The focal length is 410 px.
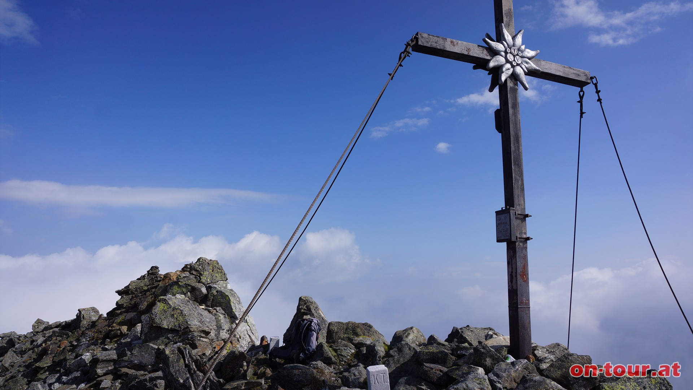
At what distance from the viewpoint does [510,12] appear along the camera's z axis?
936cm

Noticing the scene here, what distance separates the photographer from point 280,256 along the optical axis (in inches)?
266

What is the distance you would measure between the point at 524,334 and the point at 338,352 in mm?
3798

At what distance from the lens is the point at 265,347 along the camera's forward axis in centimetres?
997

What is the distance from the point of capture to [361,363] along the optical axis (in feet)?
27.6

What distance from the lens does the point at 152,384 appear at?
28.2 ft

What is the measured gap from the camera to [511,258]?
8.32 m

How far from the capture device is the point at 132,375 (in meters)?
9.87

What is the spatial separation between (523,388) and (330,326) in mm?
4822

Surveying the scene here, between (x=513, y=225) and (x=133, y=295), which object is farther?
(x=133, y=295)

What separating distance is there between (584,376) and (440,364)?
235cm

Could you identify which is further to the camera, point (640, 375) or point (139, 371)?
point (139, 371)

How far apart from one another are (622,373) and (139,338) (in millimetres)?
12359

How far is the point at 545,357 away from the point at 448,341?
2.21 m

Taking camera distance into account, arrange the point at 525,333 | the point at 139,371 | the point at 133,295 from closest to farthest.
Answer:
the point at 525,333, the point at 139,371, the point at 133,295

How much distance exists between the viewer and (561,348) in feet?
27.2

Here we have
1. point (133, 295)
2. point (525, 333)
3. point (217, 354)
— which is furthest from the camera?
point (133, 295)

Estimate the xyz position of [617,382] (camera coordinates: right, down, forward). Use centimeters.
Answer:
(429, 297, 655)

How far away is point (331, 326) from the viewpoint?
33.2 ft

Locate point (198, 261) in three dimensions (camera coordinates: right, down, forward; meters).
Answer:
(-5.39, 2.42, 15.04)

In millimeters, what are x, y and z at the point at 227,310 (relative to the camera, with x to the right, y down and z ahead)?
(-3801, 3709, 13250)

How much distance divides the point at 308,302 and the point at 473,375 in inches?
221
